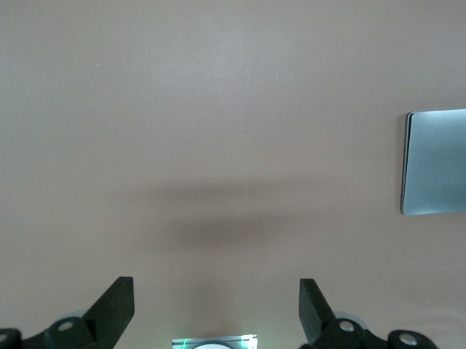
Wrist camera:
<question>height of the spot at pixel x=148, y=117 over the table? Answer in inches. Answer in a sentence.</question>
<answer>Its height is 0.0 in.</answer>
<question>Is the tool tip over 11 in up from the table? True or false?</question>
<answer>True.</answer>
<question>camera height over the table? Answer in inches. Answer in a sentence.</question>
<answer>The camera is at 21.6 in.</answer>
